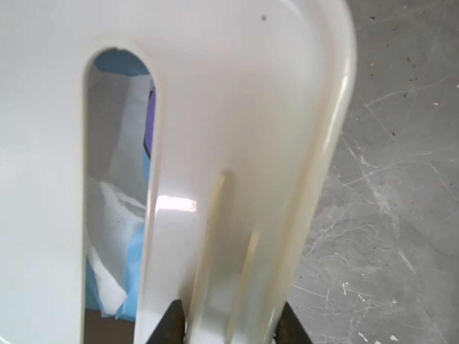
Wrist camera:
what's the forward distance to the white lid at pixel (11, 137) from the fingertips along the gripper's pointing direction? approx. 20 millimetres
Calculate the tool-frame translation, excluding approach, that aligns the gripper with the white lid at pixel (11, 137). left: 75 millimetres, then up: 57 millimetres
